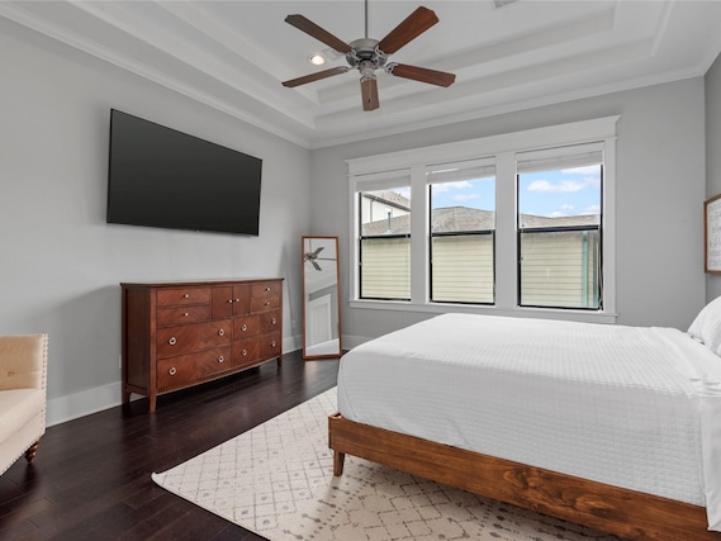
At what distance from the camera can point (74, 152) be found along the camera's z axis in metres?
2.98

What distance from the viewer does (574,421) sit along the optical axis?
1.44m

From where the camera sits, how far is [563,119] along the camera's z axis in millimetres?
3817

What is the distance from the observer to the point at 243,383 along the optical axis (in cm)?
375

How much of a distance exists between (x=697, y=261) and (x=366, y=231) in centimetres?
349

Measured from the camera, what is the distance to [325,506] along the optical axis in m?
1.83

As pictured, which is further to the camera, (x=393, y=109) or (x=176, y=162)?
(x=393, y=109)

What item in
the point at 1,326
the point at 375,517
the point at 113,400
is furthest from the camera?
the point at 113,400

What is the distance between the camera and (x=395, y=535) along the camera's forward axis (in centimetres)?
162

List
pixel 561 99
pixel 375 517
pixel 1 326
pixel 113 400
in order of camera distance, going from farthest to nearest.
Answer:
pixel 561 99 > pixel 113 400 > pixel 1 326 > pixel 375 517

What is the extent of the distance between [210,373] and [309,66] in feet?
10.3

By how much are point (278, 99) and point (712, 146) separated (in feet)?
13.5

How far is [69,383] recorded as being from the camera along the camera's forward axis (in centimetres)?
294

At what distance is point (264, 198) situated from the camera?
4.70 metres

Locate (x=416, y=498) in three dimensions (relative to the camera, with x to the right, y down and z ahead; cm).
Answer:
(28, 113, 187)

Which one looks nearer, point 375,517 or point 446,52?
point 375,517

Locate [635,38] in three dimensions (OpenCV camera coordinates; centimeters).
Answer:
(228, -192, 308)

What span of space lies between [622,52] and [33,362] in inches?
191

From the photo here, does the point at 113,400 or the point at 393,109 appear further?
the point at 393,109

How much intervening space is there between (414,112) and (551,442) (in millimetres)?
3736

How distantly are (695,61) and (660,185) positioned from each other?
40.6 inches

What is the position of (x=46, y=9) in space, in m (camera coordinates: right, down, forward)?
(-2.10, -1.75, 2.61)

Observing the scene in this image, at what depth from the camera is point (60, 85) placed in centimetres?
288
